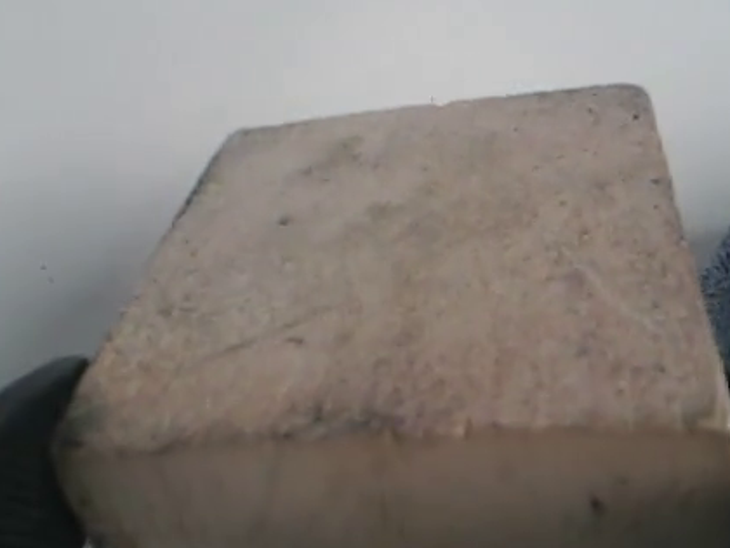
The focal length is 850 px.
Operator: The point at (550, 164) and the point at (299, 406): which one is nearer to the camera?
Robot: point at (299, 406)
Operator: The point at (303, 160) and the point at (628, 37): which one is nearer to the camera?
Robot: point at (303, 160)
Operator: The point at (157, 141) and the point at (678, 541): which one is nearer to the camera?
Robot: point at (678, 541)
